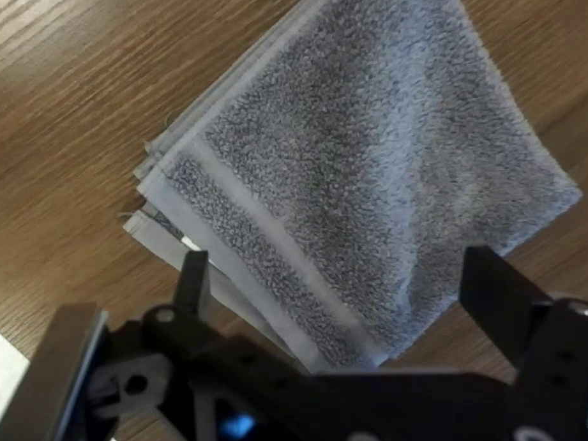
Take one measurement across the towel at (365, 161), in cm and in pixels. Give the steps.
True span ≈ 16.5 cm
Endpoints: (228, 281), (488, 56)
Apparent span = √((488 − 228)² + (281 − 56)²) = 344 px
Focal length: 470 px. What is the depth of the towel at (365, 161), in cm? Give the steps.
Distance from the camera = focal length × true span ÷ apparent span = 470 × 16.5 ÷ 344 = 22.5 cm
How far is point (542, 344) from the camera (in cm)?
9.5
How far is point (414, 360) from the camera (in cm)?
28.6
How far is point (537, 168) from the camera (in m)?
0.24
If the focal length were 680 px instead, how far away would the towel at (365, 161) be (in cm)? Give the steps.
Distance from the camera = focal length × true span ÷ apparent span = 680 × 16.5 ÷ 344 = 32.6 cm
